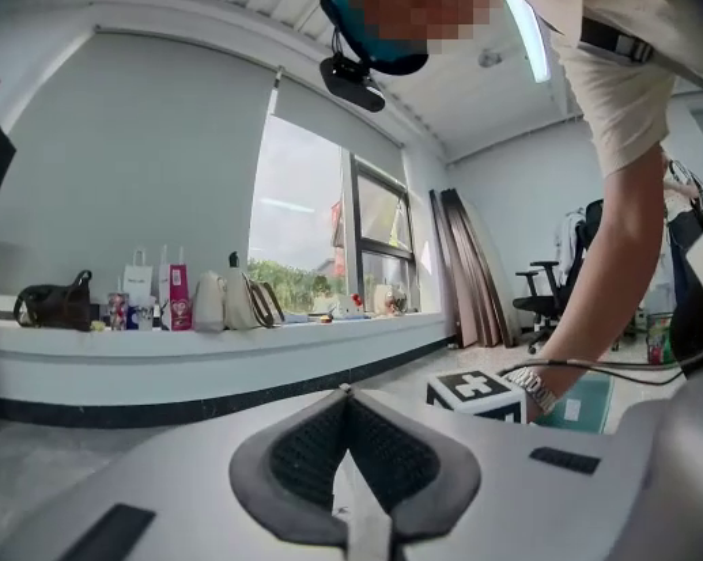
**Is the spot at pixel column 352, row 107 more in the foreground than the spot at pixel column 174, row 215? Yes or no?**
no

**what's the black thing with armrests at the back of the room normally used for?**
sitting on

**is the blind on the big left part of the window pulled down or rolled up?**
pulled down

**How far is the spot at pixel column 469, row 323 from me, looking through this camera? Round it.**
about 198 centimeters

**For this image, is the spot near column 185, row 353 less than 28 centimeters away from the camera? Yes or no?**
no

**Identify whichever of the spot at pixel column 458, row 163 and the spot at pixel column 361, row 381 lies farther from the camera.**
the spot at pixel column 458, row 163

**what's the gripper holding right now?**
it doesn't seem to be holding anything.

